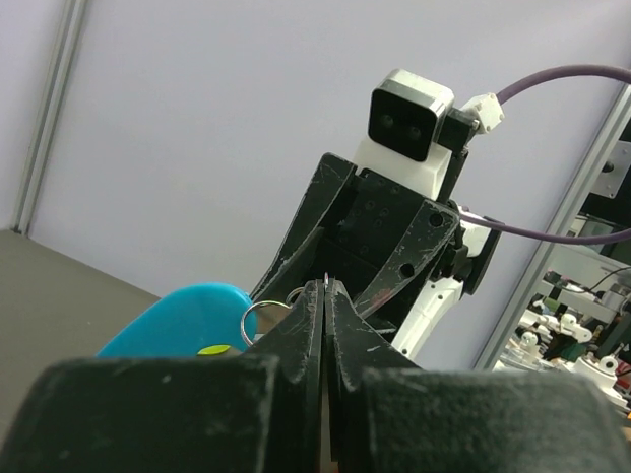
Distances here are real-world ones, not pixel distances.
Measured point to point, pixel (290,315) and pixel (306,16) are 0.755 m apart.
The actual distance between pixel (399,104) and pixel (315,204) is close to 0.073 m.
The estimated distance from pixel (59,202) to pixel (68,177) is 0.062 m.
The distance between the lens and pixel (68,177) is 0.856 m.
